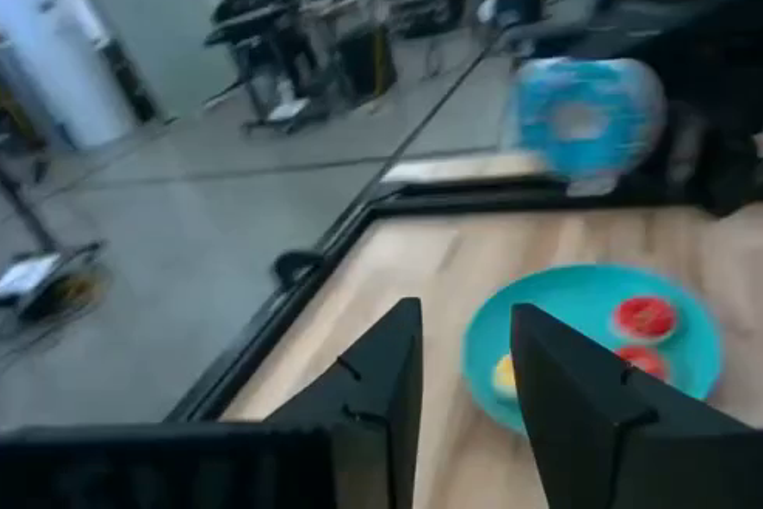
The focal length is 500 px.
Determine whether a 500 millimetres forward translation of the gripper moves the fingertips beyond the point level with the teal plate at pixel (579, 291). (yes/no)

yes

which direction should the gripper slide sideways so it gets farther from the teal plate at pixel (579, 291)?

left

Should the gripper translate right or left in the image frame to increase separation from the red-frosted donut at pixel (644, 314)?

left

